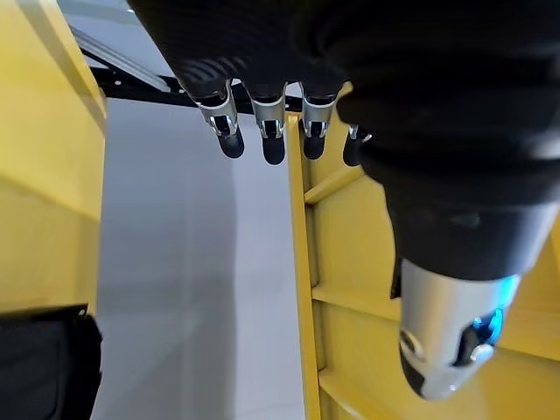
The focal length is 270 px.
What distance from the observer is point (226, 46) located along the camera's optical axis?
7.3 centimetres

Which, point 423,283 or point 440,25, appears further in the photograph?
point 423,283

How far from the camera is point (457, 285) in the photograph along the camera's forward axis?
6.0cm

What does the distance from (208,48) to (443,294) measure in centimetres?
8.6

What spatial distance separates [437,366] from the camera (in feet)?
0.234

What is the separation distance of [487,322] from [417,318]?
0.015 m

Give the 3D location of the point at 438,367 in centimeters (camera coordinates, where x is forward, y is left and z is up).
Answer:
(7.1, -4.0, -3.7)

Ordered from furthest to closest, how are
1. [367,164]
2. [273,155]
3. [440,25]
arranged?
[273,155] → [367,164] → [440,25]

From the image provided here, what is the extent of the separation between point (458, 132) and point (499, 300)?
40mm

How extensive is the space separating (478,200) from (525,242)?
0.015 meters

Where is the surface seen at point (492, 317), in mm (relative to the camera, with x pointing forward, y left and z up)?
(63, -47, -21)

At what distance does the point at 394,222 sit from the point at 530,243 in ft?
0.082

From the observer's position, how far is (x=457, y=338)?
0.066m

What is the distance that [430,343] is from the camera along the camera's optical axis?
0.070 metres

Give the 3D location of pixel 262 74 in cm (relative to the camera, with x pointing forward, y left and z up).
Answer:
(8.3, 0.7, 4.5)

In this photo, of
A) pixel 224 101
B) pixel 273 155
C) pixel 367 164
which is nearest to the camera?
pixel 367 164

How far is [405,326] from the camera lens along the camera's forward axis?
0.074 m

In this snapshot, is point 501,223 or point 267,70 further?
point 267,70

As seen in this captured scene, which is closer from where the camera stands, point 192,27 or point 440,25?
point 440,25

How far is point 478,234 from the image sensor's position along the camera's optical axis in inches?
2.10

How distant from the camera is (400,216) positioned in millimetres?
61

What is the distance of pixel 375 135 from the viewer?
0.188ft

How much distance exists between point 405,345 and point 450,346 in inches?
0.46
